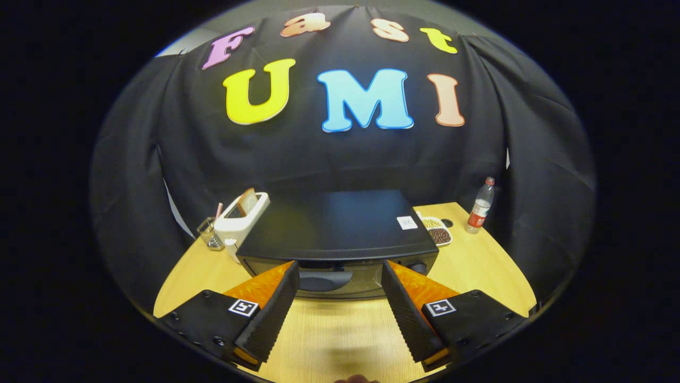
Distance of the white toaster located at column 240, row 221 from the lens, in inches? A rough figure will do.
13 in
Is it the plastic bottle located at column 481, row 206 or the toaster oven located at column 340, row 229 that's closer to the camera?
the toaster oven
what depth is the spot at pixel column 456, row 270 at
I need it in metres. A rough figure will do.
0.32 m
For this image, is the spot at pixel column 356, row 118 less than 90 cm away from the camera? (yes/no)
yes
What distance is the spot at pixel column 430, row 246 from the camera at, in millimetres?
207 mm
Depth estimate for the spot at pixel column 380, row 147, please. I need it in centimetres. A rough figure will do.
65 cm
